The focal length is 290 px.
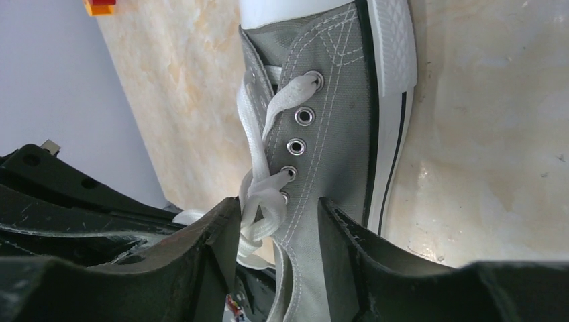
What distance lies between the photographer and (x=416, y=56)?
0.423 ft

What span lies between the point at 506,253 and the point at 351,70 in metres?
0.108

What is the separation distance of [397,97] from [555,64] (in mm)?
51

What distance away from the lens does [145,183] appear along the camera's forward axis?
0.694 m

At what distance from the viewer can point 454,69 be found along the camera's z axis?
0.120 meters

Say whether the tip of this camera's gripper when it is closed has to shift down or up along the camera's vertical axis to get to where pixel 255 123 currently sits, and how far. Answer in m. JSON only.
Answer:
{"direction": "up", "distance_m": 0.040}

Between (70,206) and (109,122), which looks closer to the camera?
(70,206)

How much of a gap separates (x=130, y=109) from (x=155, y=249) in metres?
0.672

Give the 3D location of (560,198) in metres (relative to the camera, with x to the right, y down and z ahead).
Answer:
(0.104, 0.014, 0.108)

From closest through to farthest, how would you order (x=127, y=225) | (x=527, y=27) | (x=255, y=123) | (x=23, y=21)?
(x=527, y=27) < (x=255, y=123) < (x=127, y=225) < (x=23, y=21)

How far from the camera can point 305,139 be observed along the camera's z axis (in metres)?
0.141

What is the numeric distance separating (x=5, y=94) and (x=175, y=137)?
37.1 centimetres

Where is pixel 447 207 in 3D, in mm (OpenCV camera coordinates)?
(82, 22, 144)

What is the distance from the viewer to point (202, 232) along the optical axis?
0.094m

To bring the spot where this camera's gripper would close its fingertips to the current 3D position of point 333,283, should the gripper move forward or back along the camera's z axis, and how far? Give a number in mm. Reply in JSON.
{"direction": "back", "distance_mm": 43}

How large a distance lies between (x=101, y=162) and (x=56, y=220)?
55.2 centimetres

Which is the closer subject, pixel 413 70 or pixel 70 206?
pixel 413 70

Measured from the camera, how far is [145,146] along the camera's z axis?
685mm

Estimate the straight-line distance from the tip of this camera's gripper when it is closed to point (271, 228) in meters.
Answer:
0.017

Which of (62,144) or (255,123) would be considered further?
(62,144)

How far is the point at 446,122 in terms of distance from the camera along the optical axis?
0.130 meters

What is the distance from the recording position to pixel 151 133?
563 millimetres

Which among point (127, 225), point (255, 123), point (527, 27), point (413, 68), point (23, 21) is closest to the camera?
point (527, 27)

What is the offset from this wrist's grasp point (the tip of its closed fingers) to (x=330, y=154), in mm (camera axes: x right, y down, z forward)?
(26, -24, -10)

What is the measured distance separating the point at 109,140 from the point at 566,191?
2.395 feet

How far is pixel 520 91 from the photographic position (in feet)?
0.346

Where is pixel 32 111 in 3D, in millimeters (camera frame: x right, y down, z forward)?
(-491, -101, 558)
